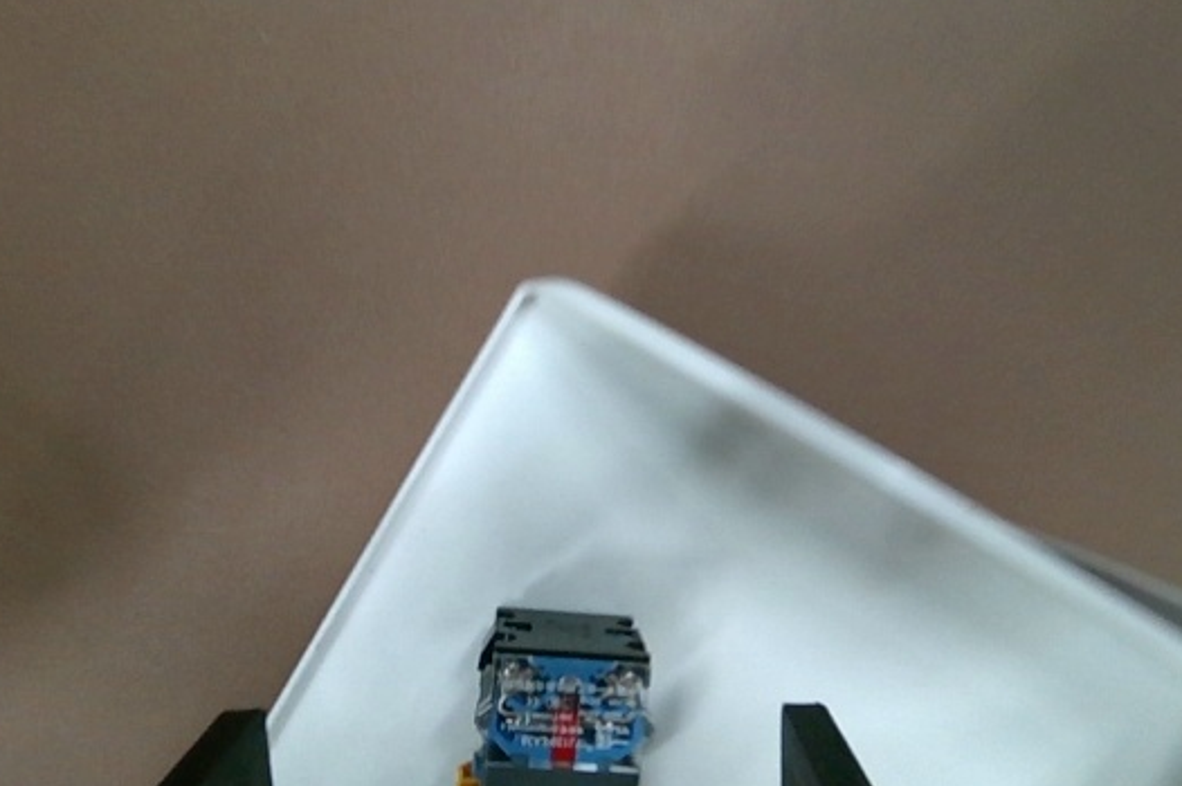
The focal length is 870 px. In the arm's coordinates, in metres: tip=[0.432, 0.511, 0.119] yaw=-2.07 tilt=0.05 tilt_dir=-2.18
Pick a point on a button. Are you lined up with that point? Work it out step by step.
Button: at (562, 728)
Going straight down, the gripper lands at: (528, 562)
Error right in the image ≈ 0.008 m
Error up in the image ≈ -0.027 m
Image right, in the arm's axes = (cos(yaw), sin(yaw)) = (cos(-2.07), sin(-2.07)) = (-0.479, -0.878)
Image up, in the arm's axes = (-sin(yaw), cos(yaw)) = (0.878, -0.479)
Move = error right × image right + error up × image up = 0.008 × (-0.479, -0.878) + (-0.027) × (0.878, -0.479) = (-0.028, 0.006) m
New position = tip + move = (0.432, 0.511) + (-0.028, 0.006) = (0.404, 0.517) m
Length of the move = √((-0.028)² + 0.006²) = 0.029 m
Lined up (within 0.02 m)? 0.029 ≥ 0.02, so no
